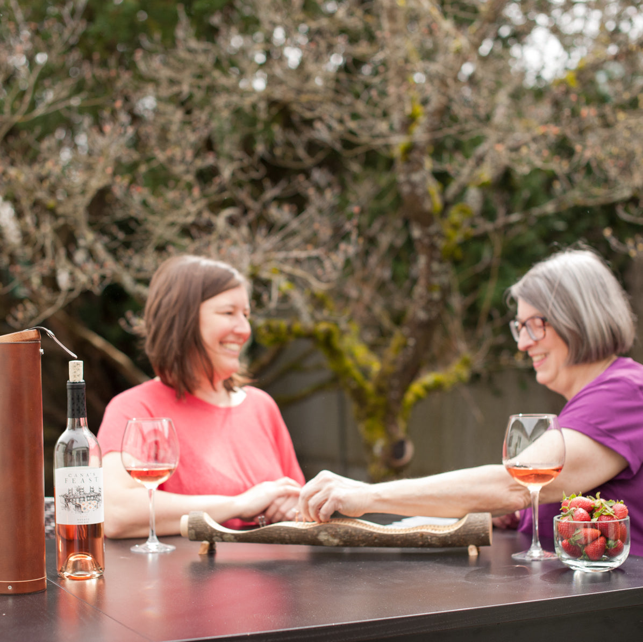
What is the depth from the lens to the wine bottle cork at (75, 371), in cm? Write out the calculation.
Opposite edges: (75, 360), (76, 382)
Real size parallel to the image plane ≈ 3.8 cm
Size in the image = √((76 - 75)² + (382 - 360)²) = 22 px
Focal length ≈ 760 px
Depth = focal length × real size / size in the image = 760 × 3.8 / 22 = 131.3 cm
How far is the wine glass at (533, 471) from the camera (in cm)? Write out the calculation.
Opposite edges: (533, 413), (533, 561)
Real size parallel to the image plane ≈ 28.1 cm
Size in the image = 561 - 413 = 148 px
Depth = focal length × real size / size in the image = 760 × 28.1 / 148 = 144.3 cm
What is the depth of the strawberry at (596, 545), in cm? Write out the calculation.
Opposite edges: (597, 529), (592, 560)
Real size parallel to the image plane ≈ 5.5 cm
Size in the image = √((597 - 592)² + (560 - 529)²) = 31 px
Depth = focal length × real size / size in the image = 760 × 5.5 / 31 = 134.8 cm
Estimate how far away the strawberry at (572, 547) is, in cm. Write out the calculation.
Opposite edges: (561, 542), (581, 555)
Real size parallel to the image plane ≈ 4.3 cm
Size in the image = √((581 - 561)² + (555 - 542)²) = 24 px
Depth = focal length × real size / size in the image = 760 × 4.3 / 24 = 136.2 cm
